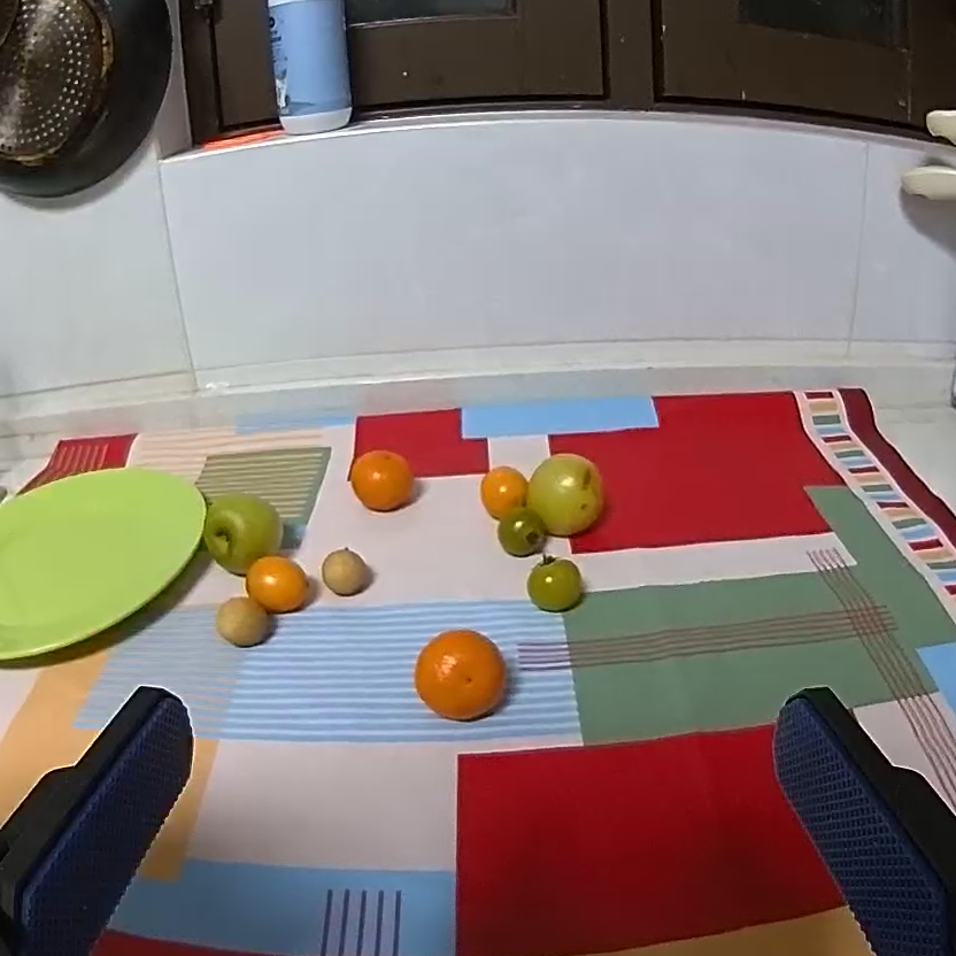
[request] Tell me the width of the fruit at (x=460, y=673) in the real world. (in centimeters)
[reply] I'd put it at 4.2 cm.
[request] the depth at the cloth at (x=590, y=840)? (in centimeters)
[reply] It's 25.3 cm away.
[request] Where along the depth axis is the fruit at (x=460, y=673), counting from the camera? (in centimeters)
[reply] It's roughly 30.0 cm from the lens.
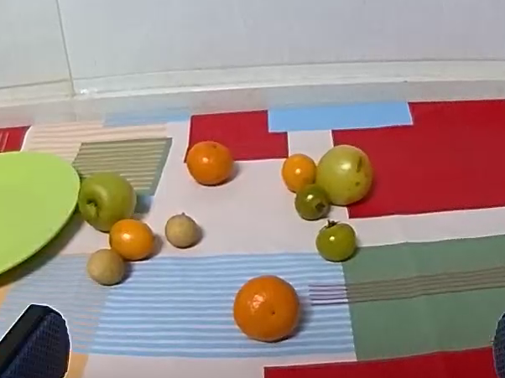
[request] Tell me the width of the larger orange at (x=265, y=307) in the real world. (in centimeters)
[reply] I'd put it at 4.1 cm.
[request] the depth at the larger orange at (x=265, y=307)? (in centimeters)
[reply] It's 29.6 cm away.
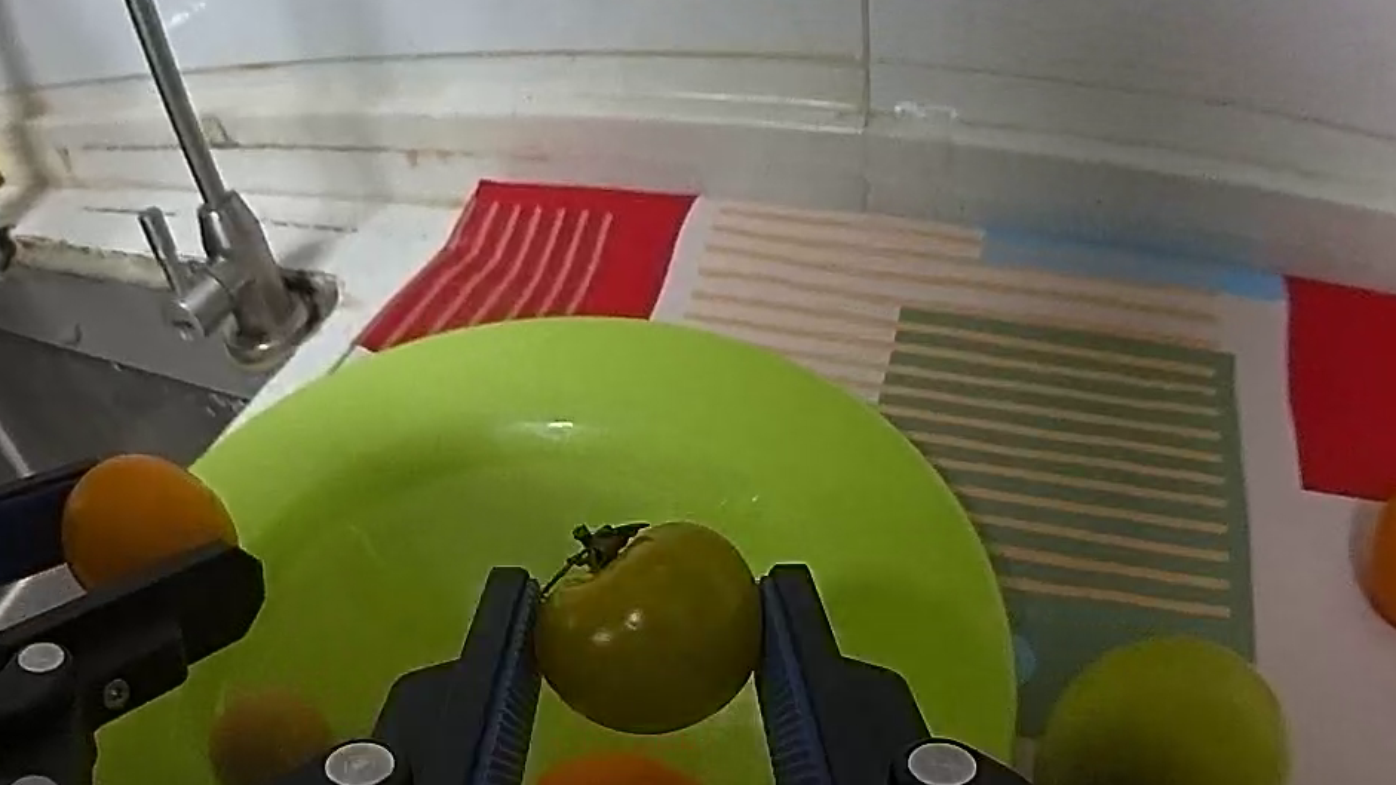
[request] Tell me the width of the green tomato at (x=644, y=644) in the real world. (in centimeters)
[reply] I'd put it at 2.8 cm.
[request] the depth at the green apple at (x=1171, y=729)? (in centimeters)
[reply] It's 12.3 cm away.
